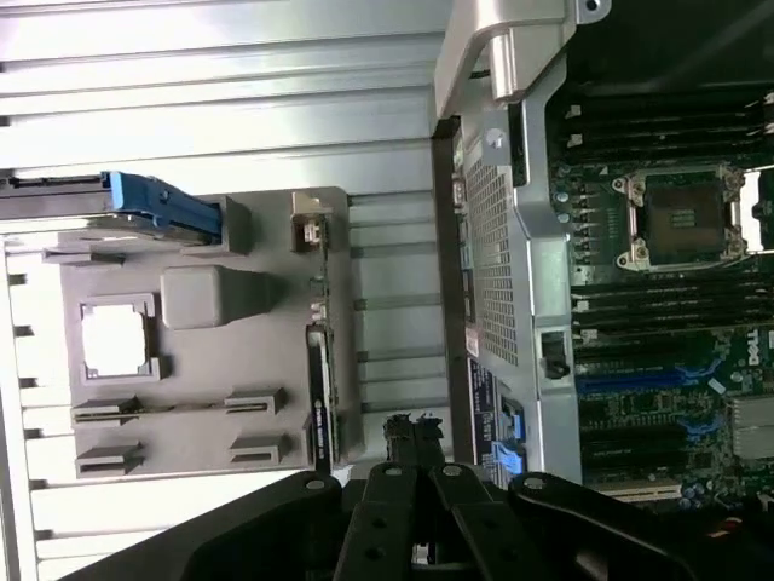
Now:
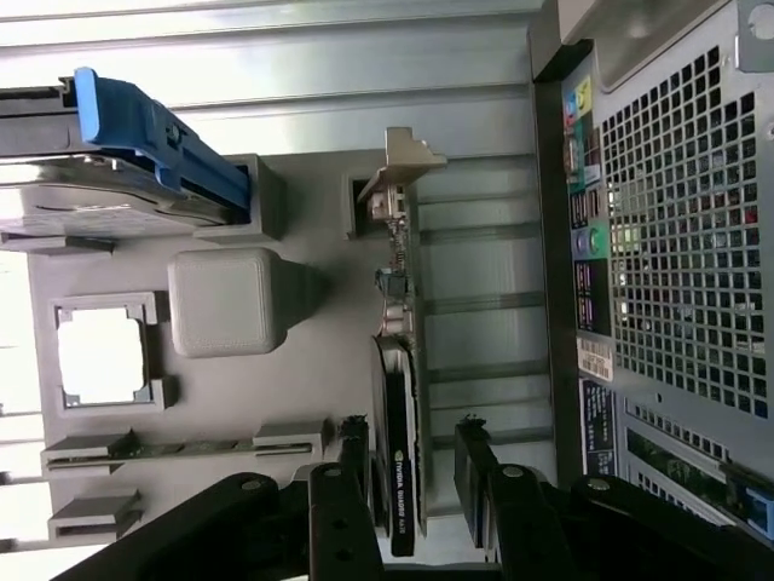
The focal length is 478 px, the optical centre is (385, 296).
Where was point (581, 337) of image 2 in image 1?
[467, 326]
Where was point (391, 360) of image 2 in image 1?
[315, 339]
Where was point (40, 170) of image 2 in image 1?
[88, 221]
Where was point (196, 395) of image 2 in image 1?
[183, 369]
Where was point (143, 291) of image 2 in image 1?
[144, 292]
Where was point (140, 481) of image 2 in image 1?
[142, 433]
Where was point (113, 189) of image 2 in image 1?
[127, 230]
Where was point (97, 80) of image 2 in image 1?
[122, 176]
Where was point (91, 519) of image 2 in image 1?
[106, 459]
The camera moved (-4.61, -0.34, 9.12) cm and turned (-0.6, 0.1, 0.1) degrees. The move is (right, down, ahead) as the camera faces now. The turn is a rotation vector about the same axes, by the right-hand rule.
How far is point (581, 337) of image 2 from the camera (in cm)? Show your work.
Same point in image 1: (467, 326)
Lens distortion: small
Without the rotation = (467, 326) rotated by (0.6, -0.1, -0.1) degrees = (466, 321)
Parallax in x = 466 - 581 = -115 px
Pixels from centre = 466 - 385 = 81 px
Depth = (focal length × move right - pixels from centre × move ahead) / parallax = (478 × (-4.61) - 81 × 9.12) / (-115) = (-2203.58 - 738.72) / (-115) = -2942.3 / (-115) = 25.6 cm
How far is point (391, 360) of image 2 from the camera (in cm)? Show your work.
Same point in image 1: (315, 339)
Lens distortion: small
Without the rotation = (315, 339) rotated by (0.6, -0.1, -0.1) degrees = (314, 334)
Parallax in x = 314 - 391 = -77 px
Pixels from centre = 314 - 385 = -71 px
Depth = (focal length × move right - pixels from centre × move ahead) / parallax = (478 × (-4.61) - (-71) × 9.12) / (-77) = (-2203.58 - (-647.52)) / (-77) = -1556.06 / (-77) = 20.2 cm
